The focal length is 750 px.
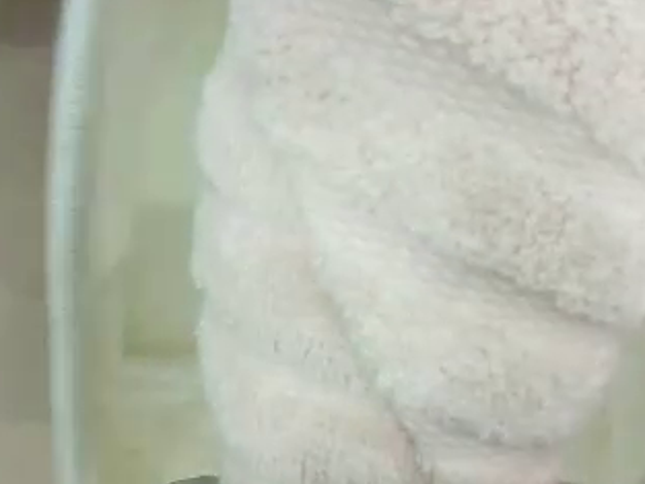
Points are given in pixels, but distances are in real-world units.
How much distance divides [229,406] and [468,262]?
39 millimetres

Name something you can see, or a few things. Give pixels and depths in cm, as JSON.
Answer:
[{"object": "pink towel", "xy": [464, 260], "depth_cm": 8.4}]

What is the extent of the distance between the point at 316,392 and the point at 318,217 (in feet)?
0.072

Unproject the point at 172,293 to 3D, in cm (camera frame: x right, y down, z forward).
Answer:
(-6.4, 2.2, 31.3)

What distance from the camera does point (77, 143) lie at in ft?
0.505

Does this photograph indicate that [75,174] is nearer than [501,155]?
No

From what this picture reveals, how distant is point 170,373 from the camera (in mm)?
325

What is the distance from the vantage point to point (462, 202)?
82 millimetres

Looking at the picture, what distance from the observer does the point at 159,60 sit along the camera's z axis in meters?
0.266

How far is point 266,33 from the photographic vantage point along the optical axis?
8.5cm

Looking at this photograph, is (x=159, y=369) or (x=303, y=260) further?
(x=159, y=369)

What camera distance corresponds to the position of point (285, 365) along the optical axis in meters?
0.093

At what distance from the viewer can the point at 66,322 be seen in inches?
6.74

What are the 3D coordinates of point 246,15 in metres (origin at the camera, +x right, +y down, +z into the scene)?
(-0.009, -0.027, 0.088)

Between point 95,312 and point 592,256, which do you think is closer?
point 592,256

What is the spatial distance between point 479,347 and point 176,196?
0.224 meters

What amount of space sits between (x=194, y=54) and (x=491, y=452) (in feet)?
0.698

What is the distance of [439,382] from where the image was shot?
87 mm
